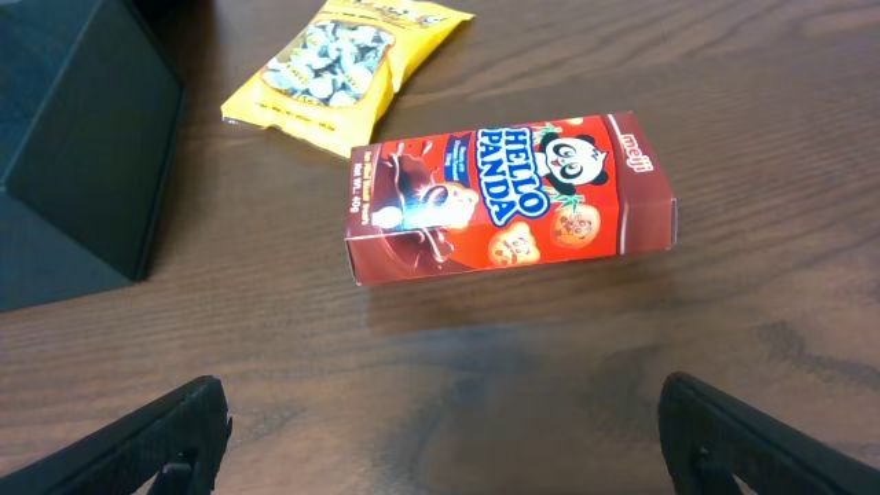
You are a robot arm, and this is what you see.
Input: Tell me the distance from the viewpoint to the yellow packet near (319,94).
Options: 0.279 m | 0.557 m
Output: 0.279 m
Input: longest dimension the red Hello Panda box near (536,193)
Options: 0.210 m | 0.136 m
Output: 0.136 m
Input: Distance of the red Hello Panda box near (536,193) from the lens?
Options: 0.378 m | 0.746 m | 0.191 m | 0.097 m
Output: 0.191 m
